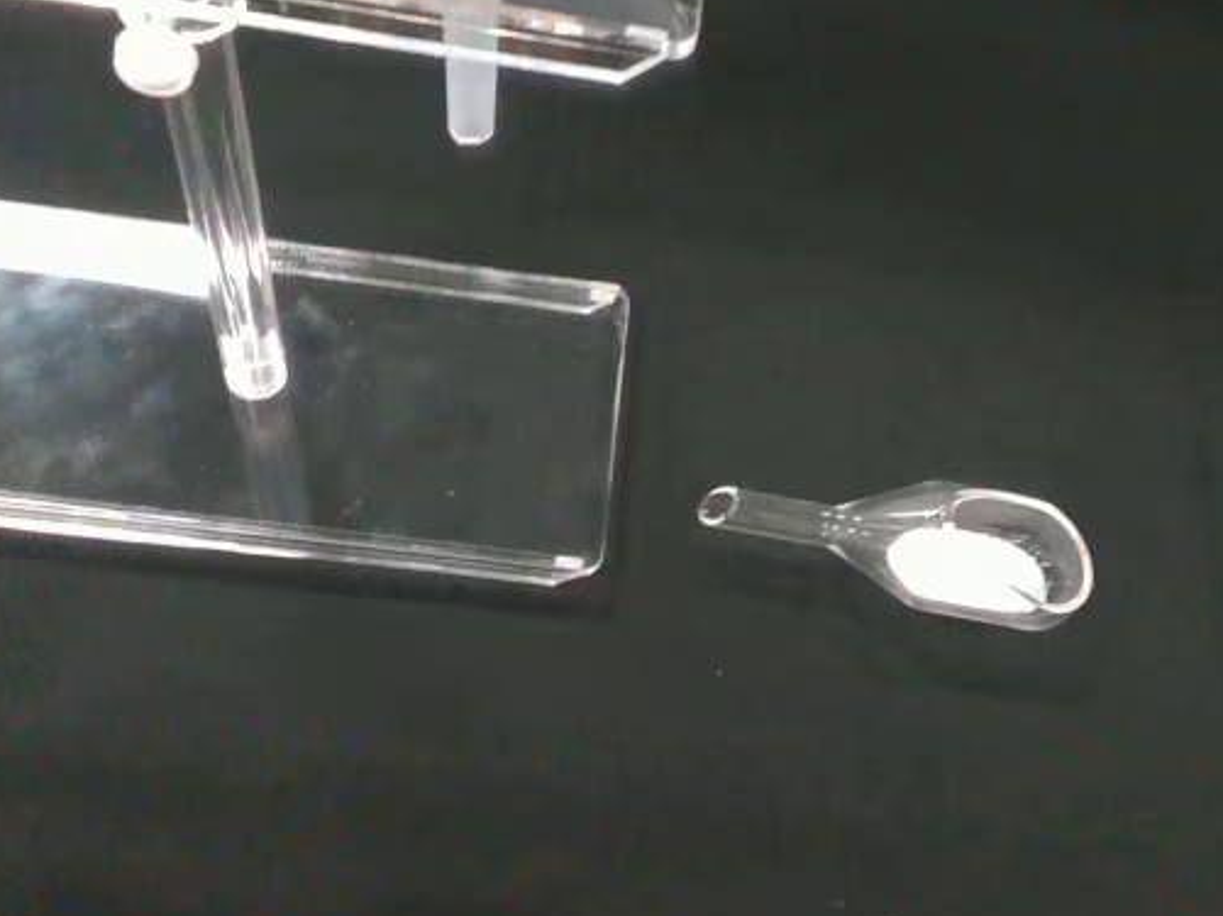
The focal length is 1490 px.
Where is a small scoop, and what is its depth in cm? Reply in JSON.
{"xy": [967, 553], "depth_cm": 41.0}
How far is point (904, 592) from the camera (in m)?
0.405
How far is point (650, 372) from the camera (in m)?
0.437
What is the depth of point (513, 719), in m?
0.373
